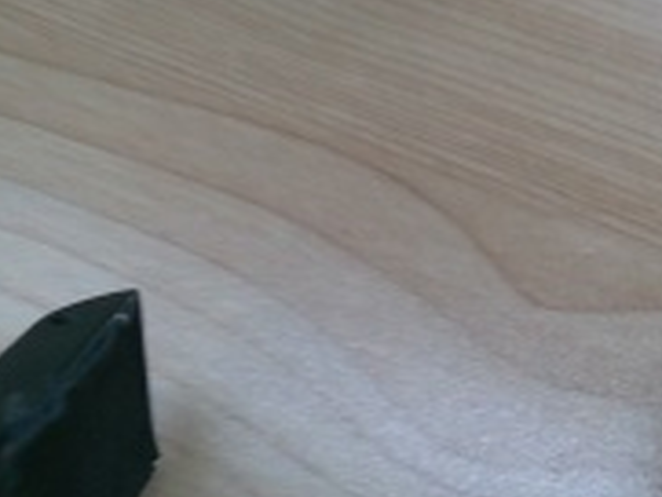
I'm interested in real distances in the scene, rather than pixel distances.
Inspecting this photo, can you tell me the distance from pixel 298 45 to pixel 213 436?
0.223 ft

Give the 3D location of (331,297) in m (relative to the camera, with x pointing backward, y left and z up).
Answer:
(-0.115, 0.000, -0.007)

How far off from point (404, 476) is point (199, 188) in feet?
0.179

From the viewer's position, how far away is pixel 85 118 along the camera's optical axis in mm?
134

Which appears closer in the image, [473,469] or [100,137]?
[473,469]

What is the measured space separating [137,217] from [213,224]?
12mm

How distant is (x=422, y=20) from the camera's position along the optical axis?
0.454 feet

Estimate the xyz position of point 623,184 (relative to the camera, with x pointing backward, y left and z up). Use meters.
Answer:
(-0.120, -0.045, 0.010)

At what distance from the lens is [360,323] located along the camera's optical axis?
11.3 centimetres

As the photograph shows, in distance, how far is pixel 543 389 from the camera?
10.6 centimetres

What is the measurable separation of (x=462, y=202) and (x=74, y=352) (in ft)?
0.212

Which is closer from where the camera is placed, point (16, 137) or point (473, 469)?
point (473, 469)

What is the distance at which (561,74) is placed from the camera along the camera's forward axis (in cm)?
13.1

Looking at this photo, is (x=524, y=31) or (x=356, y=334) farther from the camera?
(x=524, y=31)

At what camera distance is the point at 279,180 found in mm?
125

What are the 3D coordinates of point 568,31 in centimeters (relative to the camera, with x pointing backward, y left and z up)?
(-13.5, -4.1, 3.7)

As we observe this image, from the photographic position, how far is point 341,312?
0.114 meters

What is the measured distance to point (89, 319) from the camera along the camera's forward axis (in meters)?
0.084

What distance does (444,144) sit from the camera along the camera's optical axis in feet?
0.414

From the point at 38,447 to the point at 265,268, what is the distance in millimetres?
56
